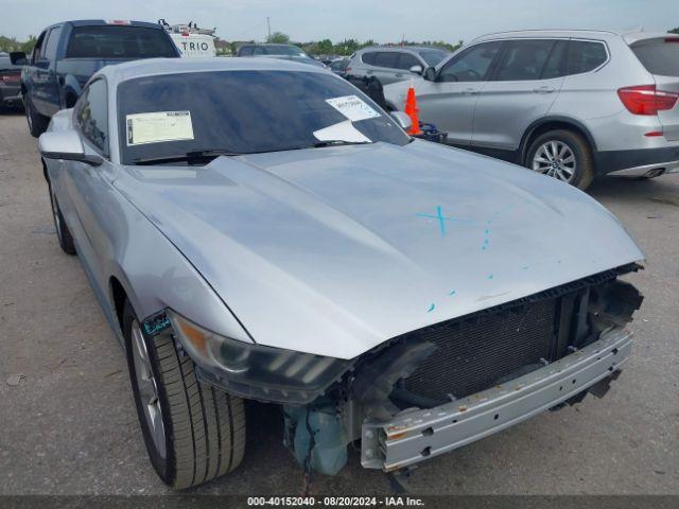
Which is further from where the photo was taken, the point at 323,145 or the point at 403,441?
the point at 323,145

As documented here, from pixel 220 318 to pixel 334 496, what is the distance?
3.05 ft

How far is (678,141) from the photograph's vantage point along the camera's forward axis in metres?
5.79

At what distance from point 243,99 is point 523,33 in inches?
189

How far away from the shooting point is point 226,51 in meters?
45.4

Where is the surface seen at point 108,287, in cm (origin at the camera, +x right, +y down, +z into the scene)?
(-97, 14, 244)

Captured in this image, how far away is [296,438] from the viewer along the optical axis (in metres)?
1.89

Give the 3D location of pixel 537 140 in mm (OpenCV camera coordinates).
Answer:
(2206, -1272, 6488)

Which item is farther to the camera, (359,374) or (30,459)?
(30,459)

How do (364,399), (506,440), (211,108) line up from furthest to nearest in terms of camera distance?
(211,108), (506,440), (364,399)

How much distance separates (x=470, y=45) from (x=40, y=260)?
5450 millimetres

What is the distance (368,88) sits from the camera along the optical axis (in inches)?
322

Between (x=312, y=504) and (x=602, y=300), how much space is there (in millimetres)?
1387

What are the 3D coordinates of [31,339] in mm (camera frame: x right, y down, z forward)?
(-1789, 496, 3377)

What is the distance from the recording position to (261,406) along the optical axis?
228 centimetres

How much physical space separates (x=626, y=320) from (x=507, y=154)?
4804 mm

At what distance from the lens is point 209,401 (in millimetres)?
1907

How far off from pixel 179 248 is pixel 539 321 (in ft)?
4.32

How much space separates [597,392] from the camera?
7.64ft

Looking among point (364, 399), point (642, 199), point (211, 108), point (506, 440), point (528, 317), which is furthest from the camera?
point (642, 199)

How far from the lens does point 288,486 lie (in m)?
2.22

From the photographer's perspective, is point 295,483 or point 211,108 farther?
point 211,108

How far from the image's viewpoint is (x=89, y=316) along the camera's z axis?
3.65 meters
